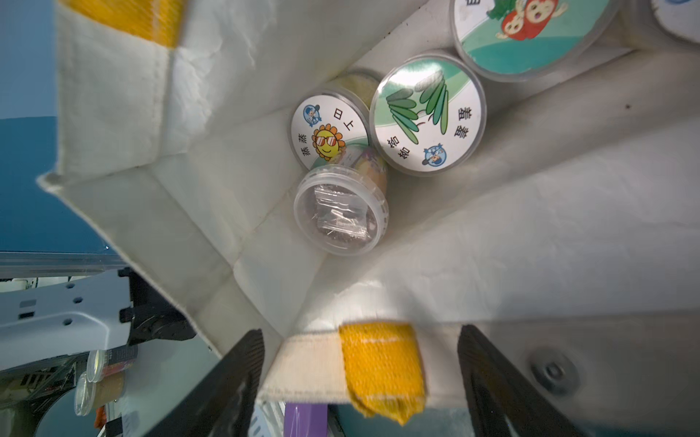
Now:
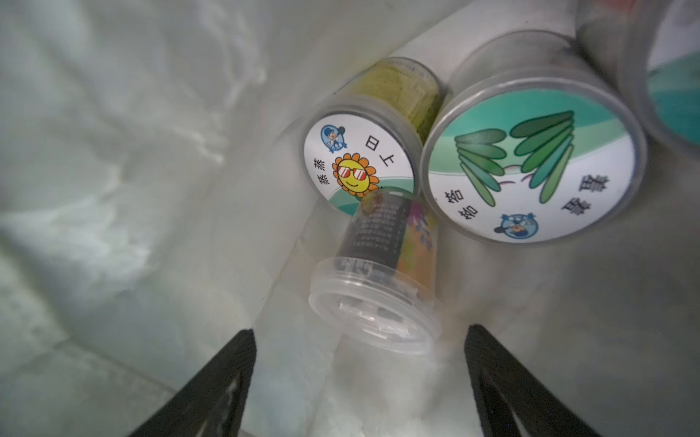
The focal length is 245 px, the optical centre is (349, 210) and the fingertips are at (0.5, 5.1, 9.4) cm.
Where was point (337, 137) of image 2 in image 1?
[314, 113]
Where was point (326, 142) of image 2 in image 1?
[307, 119]
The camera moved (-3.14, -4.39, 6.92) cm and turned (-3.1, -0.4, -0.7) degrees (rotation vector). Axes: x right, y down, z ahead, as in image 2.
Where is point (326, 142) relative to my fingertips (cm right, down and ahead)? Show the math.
Match in image 1: (307, 119)
Lens distortion: small, but non-square pixels can throw off triangulation
Estimated depth ≈ 14.9 cm
Right of the camera ≈ -1.4 cm
Down from the camera ≈ -3.8 cm
From the fingertips = (right, down, depth) - fingertips = (-1.4, -3.8, 14.9) - (0.5, 5.1, 9.4) = (-1.9, -8.9, 5.5) cm
Between the fingers? no
